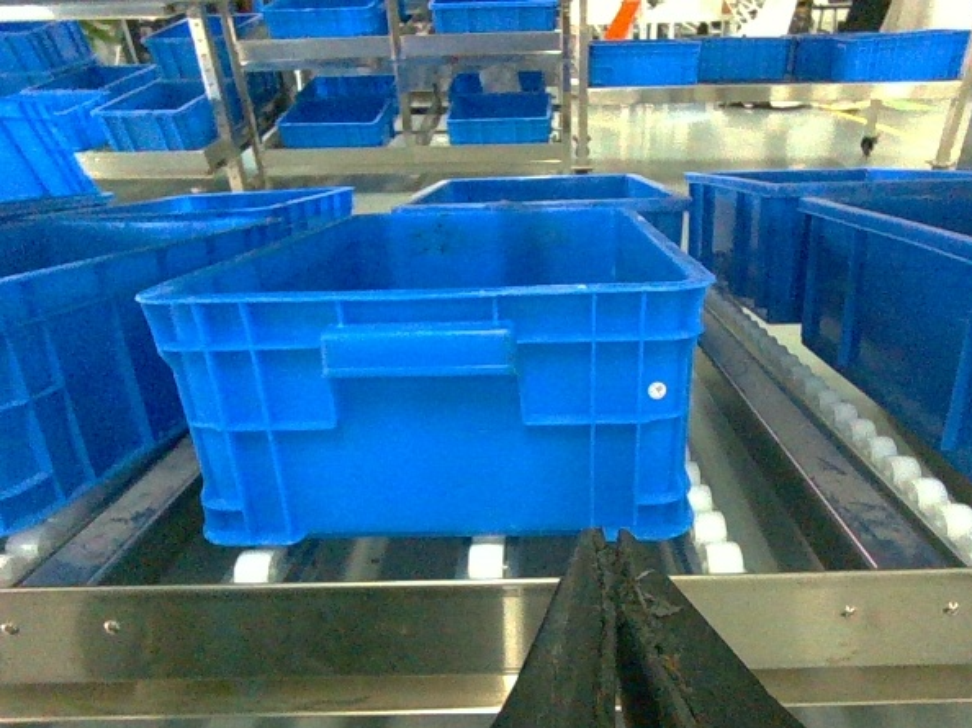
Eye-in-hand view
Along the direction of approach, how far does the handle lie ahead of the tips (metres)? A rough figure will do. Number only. 0.24
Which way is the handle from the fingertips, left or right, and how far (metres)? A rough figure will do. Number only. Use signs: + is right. -0.08
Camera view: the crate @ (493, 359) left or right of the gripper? left
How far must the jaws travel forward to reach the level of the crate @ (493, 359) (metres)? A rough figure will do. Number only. 0.24
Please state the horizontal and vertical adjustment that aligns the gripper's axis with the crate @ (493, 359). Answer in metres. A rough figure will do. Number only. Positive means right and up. [-0.03, -0.08]
